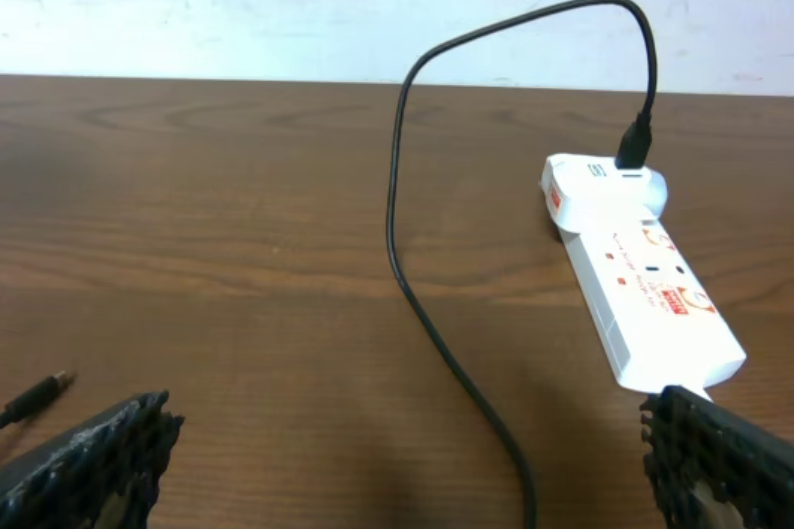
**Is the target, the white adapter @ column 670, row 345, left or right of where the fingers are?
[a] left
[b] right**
b

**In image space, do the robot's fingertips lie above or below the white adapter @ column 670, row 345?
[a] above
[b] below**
b

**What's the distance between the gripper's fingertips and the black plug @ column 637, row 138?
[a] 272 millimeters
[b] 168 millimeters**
a

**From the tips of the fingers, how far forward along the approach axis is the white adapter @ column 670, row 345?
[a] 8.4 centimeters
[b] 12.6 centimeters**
b

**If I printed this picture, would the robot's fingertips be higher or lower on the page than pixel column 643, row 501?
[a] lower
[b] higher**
b

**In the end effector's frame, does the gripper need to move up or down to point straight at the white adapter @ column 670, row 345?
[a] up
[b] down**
b

